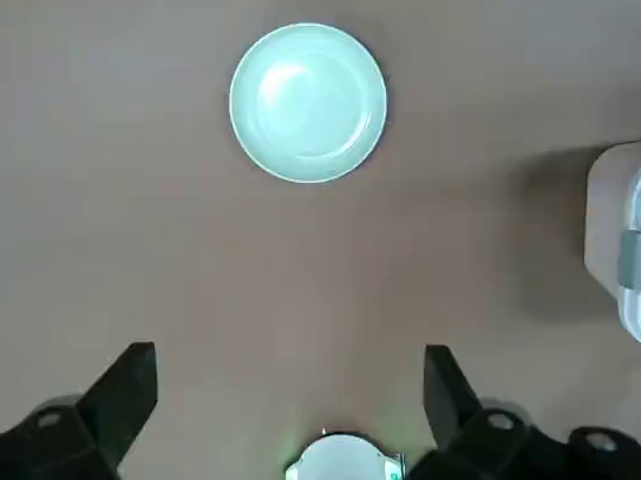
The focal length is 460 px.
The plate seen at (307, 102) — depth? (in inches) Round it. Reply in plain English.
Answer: Seen from the camera, the plate seen at (307, 102) lies at a depth of 23 in.
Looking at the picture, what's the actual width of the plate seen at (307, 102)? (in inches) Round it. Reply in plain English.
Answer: The plate seen at (307, 102) measures 8 in across.
